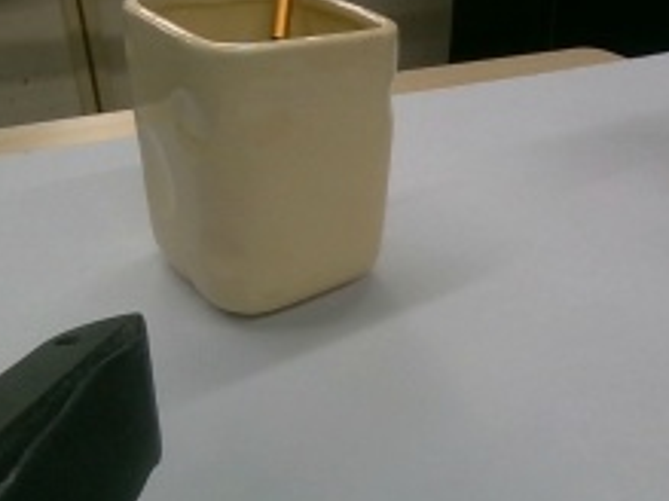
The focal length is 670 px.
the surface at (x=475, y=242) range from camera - 33 cm
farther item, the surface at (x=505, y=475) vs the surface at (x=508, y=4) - the surface at (x=508, y=4)
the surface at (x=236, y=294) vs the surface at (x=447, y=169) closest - the surface at (x=236, y=294)
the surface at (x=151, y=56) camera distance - 24 cm
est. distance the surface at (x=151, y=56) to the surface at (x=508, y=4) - 137 cm
